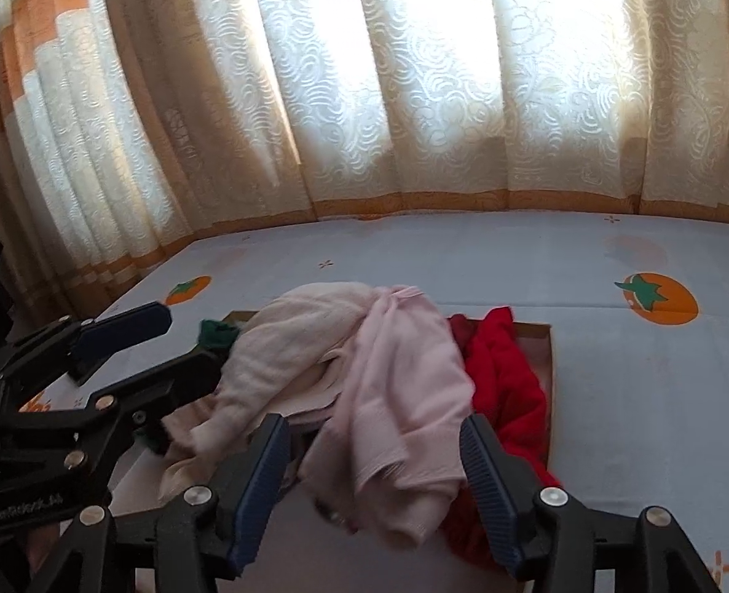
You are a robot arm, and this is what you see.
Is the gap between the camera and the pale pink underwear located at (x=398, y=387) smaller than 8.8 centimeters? no
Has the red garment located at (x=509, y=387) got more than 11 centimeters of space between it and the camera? yes
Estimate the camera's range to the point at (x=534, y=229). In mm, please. ~422 millimeters
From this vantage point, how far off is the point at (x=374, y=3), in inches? ~14.2 inches
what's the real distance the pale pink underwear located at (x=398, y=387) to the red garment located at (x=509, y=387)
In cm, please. ~6.0 centimeters
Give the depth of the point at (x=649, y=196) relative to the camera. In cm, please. ~37.7 centimeters
